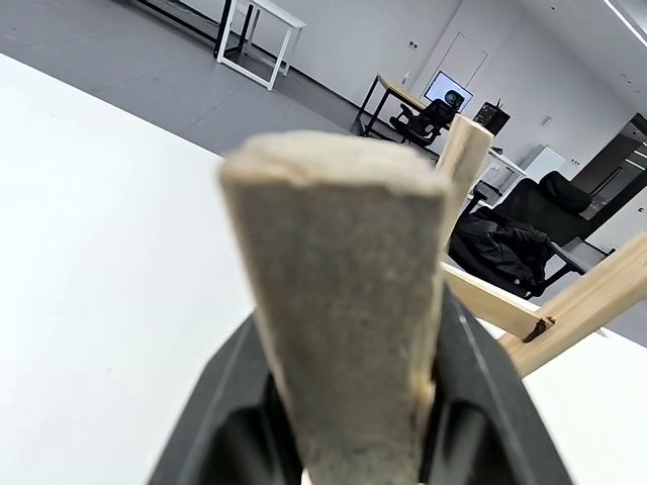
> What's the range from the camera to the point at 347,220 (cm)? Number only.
4.7
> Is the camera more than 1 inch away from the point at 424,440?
yep
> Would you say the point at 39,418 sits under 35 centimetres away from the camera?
yep
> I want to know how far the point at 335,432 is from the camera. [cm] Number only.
6.2
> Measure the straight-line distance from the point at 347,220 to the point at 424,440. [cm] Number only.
4.9
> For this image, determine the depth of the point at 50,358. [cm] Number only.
19.9
